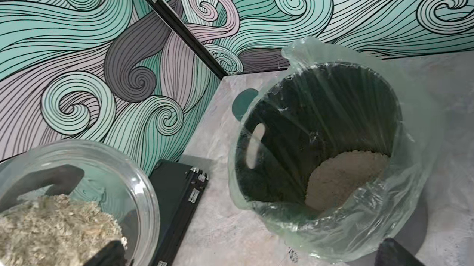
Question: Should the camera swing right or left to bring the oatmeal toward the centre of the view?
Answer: left

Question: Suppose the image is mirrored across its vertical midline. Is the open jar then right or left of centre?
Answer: right

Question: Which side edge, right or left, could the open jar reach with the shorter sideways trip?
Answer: left

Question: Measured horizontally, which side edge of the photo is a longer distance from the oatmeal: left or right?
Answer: right

